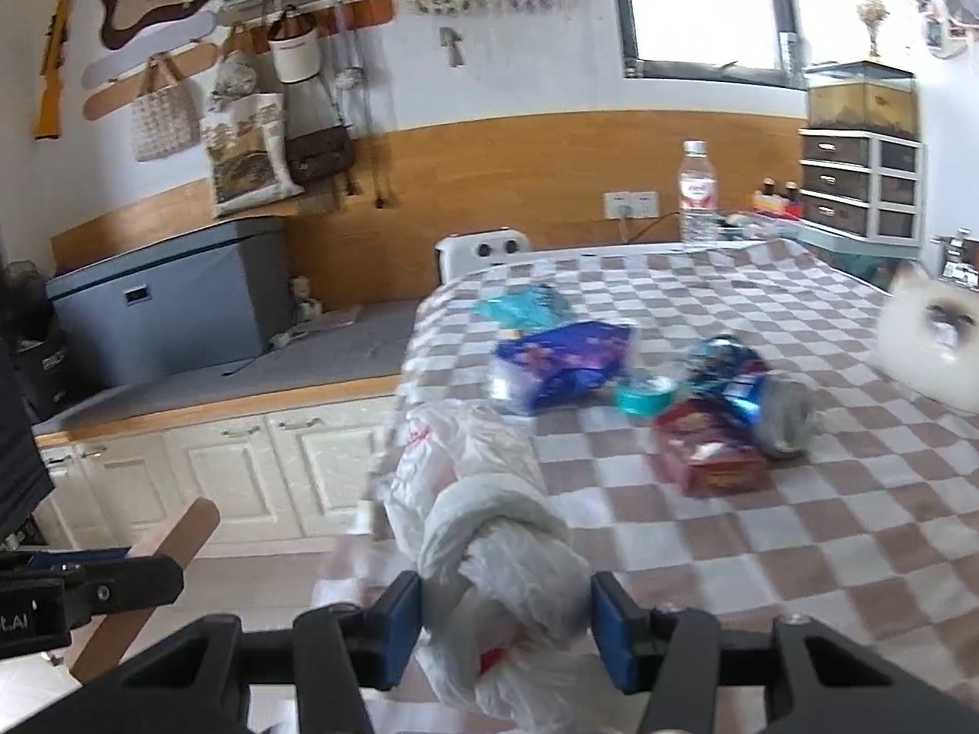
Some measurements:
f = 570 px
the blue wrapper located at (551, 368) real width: 0.059m
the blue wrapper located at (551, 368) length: 0.114m
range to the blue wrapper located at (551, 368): 0.443m
